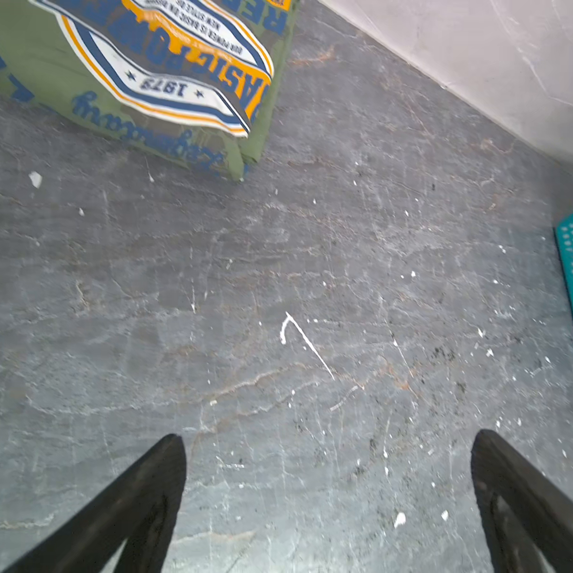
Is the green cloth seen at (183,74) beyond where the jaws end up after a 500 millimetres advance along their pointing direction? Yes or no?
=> no
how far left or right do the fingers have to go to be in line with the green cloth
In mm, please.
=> 113 left
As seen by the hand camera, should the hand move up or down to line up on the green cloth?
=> up
